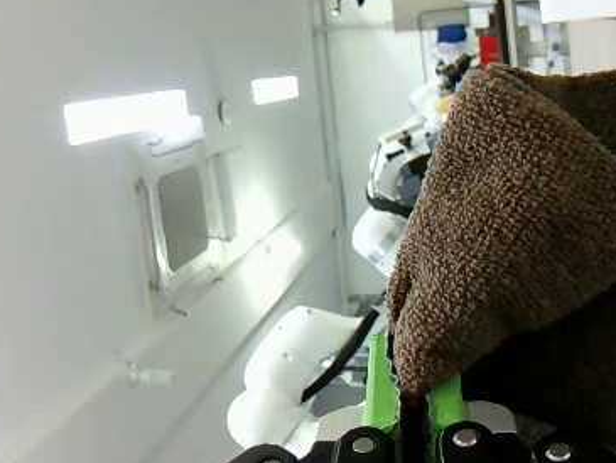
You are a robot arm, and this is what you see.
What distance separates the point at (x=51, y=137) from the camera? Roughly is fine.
2.40 meters
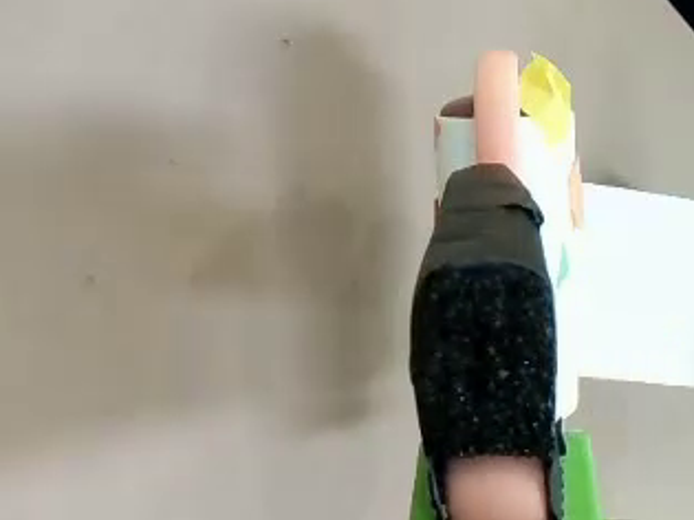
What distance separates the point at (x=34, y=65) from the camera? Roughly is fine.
0.19 meters
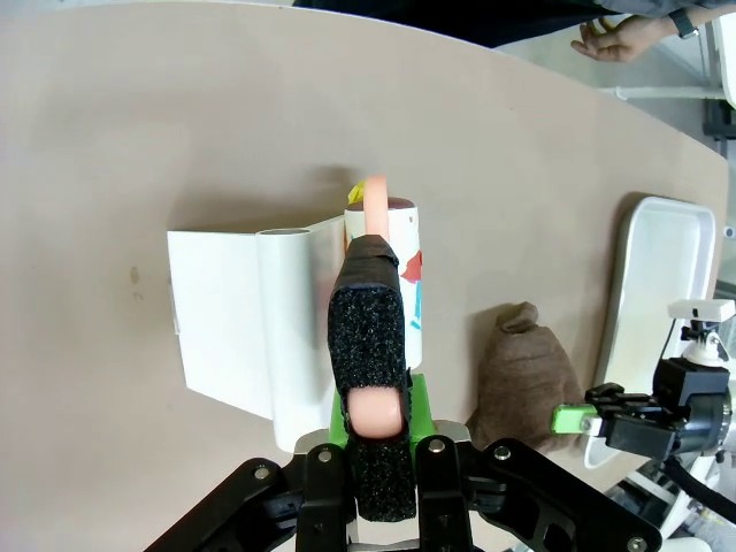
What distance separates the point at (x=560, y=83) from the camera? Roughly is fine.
0.33 meters
